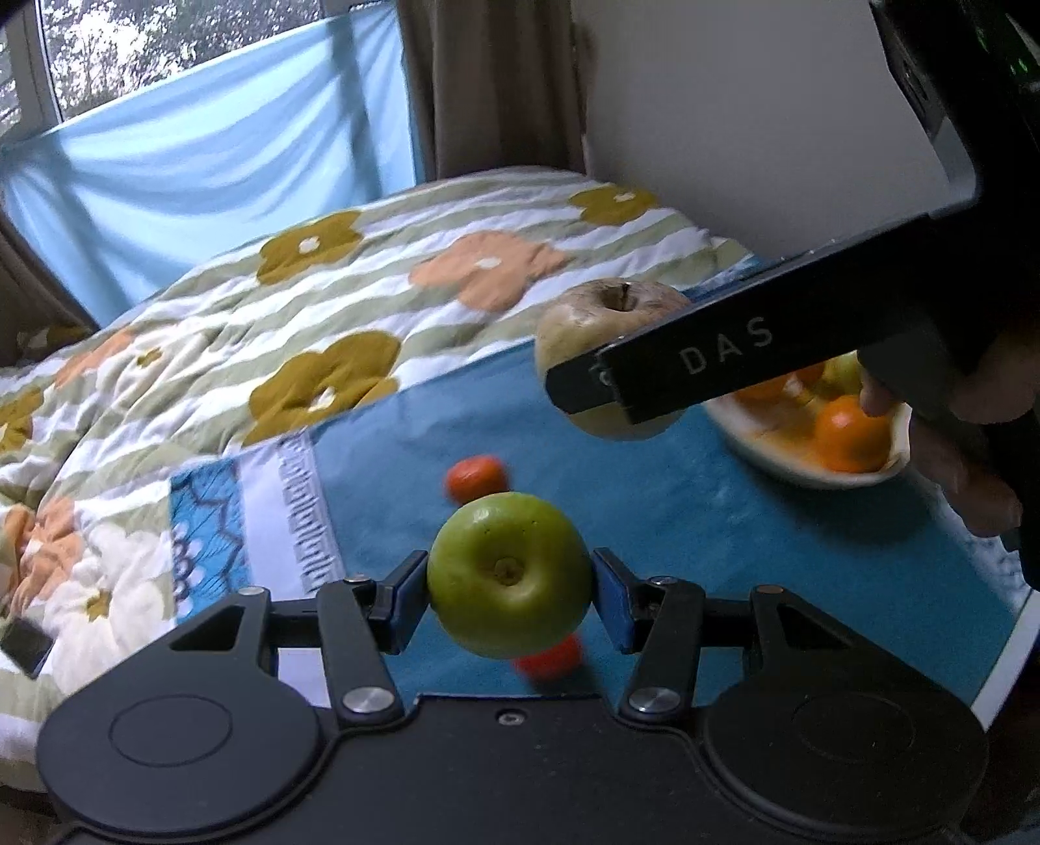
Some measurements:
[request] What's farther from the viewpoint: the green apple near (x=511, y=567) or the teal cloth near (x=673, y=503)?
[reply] the teal cloth
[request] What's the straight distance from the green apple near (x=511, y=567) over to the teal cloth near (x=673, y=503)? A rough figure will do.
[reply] 198 millimetres
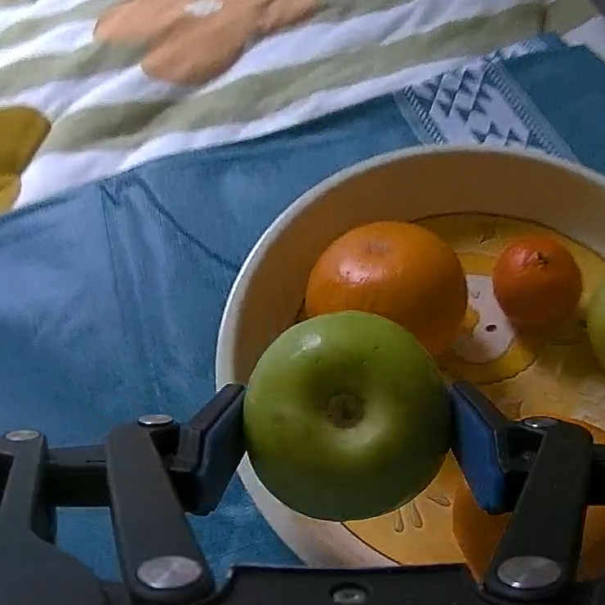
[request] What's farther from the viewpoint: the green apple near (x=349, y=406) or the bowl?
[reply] the bowl
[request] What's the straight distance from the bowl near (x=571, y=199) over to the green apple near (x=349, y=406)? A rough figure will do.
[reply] 179 millimetres
